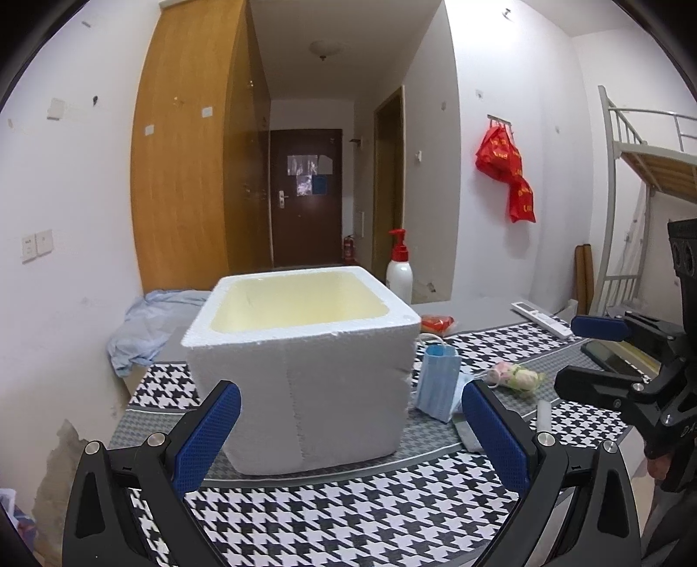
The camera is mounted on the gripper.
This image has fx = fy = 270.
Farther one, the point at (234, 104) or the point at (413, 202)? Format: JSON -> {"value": "point at (413, 202)"}
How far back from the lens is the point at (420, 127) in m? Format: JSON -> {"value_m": 1.59}
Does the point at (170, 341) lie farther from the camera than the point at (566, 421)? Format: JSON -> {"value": true}
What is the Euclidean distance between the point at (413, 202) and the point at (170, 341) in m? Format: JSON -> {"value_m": 1.89}
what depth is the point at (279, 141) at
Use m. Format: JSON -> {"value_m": 3.19}
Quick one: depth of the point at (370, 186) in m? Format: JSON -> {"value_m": 2.87}
